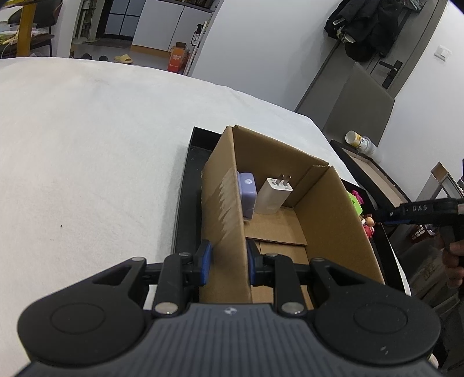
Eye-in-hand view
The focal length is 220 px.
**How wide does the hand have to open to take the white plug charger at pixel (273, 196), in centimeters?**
3.6 cm

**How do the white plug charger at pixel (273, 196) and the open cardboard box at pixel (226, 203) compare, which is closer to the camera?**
The open cardboard box

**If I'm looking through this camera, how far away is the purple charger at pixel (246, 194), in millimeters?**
232 mm

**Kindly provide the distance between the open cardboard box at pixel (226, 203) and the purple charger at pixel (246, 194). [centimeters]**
6.9 cm

